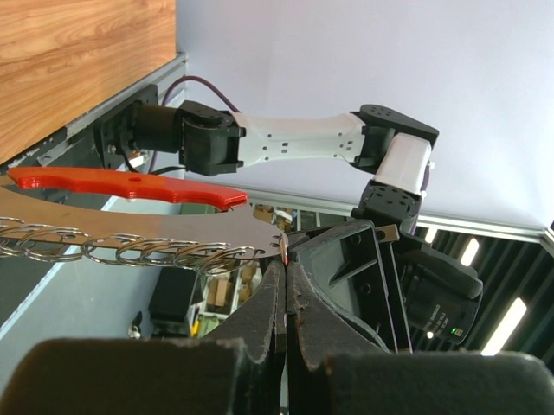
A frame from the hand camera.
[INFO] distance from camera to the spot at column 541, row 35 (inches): 27.7
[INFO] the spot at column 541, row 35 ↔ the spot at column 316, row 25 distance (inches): 17.1
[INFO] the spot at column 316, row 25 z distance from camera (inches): 28.2
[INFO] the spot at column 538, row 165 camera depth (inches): 32.6
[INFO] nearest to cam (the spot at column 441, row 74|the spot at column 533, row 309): spot at column 441, row 74
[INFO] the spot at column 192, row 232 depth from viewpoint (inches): 6.2
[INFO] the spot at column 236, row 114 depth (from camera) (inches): 19.7
